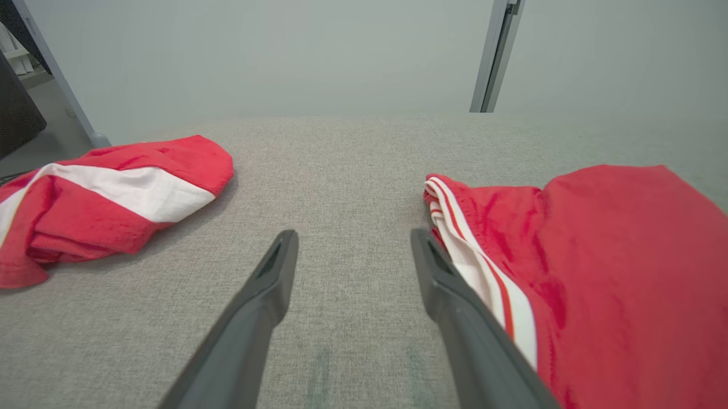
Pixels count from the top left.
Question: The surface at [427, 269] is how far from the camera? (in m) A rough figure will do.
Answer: About 0.08 m.

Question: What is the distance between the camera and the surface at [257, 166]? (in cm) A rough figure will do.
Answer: Roughly 29 cm from the viewpoint.

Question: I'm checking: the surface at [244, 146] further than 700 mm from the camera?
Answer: No.

